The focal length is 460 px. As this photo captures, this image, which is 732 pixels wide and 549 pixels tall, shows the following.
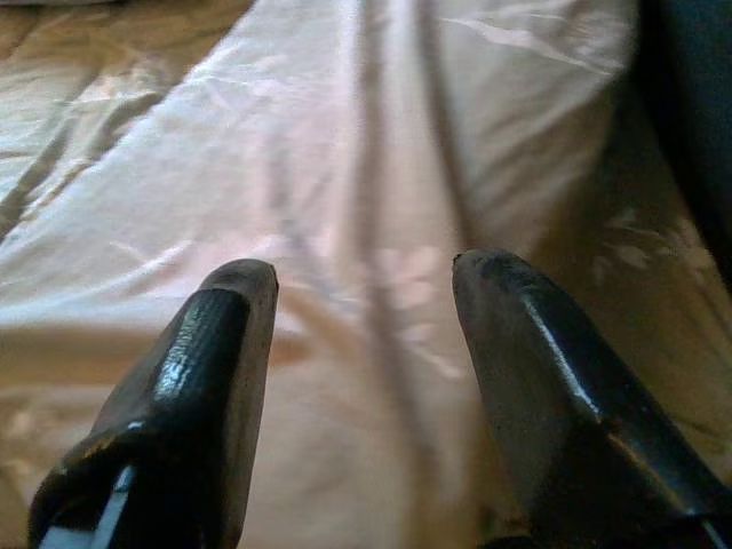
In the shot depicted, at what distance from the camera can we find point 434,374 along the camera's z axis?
19.0 centimetres

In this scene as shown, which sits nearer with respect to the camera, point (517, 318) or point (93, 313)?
point (517, 318)

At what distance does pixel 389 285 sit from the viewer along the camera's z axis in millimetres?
218

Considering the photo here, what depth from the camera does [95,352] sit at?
0.248m

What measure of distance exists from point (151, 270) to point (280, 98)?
0.164m

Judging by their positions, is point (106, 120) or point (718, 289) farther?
point (106, 120)

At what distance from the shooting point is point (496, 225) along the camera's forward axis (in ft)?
0.805

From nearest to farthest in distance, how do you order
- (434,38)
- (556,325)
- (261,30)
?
(556,325)
(434,38)
(261,30)

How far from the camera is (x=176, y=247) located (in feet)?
0.942

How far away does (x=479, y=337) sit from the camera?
91mm

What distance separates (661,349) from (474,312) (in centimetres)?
30.5

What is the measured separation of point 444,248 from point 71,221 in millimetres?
265

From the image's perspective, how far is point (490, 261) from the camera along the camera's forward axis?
0.293ft

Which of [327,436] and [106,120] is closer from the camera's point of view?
[327,436]

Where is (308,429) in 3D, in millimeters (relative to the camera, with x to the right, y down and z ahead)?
(-23, 68, 197)

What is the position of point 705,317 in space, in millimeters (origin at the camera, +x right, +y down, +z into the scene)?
(250, 33, 331)

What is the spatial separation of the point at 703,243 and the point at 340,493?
345mm

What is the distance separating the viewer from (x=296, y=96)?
0.346m

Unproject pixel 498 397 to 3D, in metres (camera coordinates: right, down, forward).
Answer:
(0.024, 0.022, 0.082)

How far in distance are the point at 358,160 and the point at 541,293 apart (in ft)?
0.723

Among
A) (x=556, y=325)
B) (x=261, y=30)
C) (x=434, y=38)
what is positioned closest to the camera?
(x=556, y=325)

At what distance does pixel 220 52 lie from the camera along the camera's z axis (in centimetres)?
41.8
